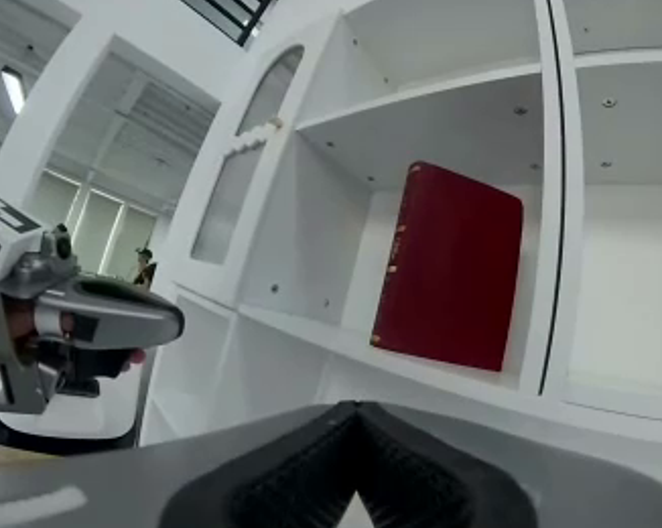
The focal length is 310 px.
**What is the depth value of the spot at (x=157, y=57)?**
The depth is 1436 millimeters.

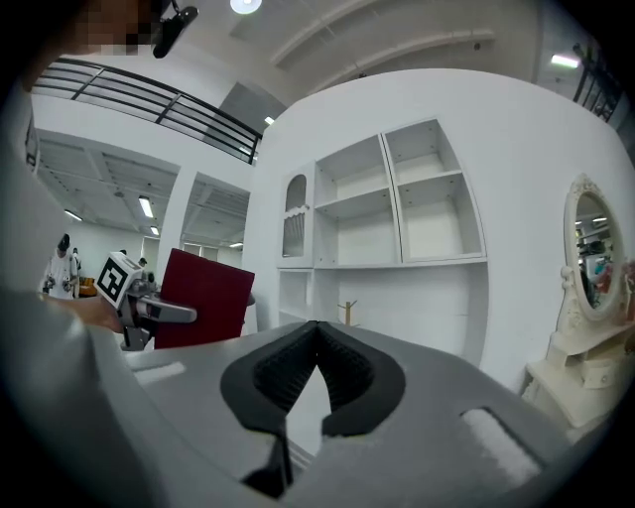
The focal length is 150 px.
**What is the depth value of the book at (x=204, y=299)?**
The depth is 210 millimeters.

